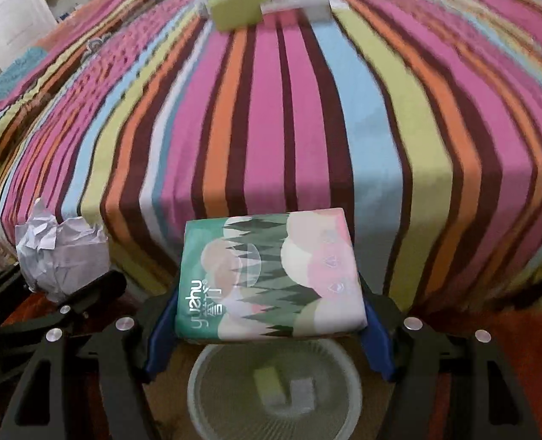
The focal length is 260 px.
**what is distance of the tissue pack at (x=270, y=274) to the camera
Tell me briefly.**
9.5 cm.

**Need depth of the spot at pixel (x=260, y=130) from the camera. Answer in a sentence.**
It's about 17.1 cm away.

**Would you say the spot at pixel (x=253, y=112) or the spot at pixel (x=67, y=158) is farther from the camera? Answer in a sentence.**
My answer is the spot at pixel (x=67, y=158).

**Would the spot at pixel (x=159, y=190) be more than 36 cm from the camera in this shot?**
Nope.

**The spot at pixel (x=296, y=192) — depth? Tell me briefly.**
15.2 cm.

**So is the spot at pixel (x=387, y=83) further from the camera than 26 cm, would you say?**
Nope.

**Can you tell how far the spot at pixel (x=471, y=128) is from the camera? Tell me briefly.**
13.6 cm from the camera.

